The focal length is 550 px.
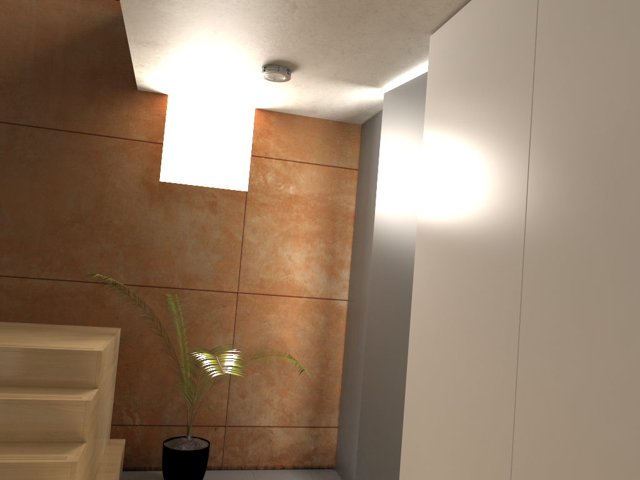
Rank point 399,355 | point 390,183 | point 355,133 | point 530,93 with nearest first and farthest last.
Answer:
point 530,93, point 399,355, point 390,183, point 355,133

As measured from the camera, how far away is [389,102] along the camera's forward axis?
3265 millimetres

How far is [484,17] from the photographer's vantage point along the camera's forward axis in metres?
2.08

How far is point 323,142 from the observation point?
4.07 m

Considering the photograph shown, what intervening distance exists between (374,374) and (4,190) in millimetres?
2579

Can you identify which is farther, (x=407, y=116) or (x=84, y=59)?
(x=84, y=59)

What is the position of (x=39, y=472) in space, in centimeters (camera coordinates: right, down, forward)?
(-109, 90, 215)

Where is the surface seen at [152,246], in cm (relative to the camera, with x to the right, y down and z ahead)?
(-113, 4, 373)

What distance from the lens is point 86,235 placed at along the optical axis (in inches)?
143

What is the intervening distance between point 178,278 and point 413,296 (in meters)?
1.90

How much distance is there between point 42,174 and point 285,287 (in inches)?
69.4

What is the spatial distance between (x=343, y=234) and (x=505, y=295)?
7.69 feet

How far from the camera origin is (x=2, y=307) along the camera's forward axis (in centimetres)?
348

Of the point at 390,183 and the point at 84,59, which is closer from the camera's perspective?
the point at 390,183

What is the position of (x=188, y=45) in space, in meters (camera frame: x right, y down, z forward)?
(-0.69, -1.03, 2.92)

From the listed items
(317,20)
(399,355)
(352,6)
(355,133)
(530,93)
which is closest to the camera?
(530,93)

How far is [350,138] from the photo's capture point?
4.13m

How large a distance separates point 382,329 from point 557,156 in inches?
66.2

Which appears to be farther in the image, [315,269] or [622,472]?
[315,269]

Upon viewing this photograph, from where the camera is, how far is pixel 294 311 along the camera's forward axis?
3.96 meters

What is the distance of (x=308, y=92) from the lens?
352 centimetres

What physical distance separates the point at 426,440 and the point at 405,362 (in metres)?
0.66

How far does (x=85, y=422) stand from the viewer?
2431 millimetres
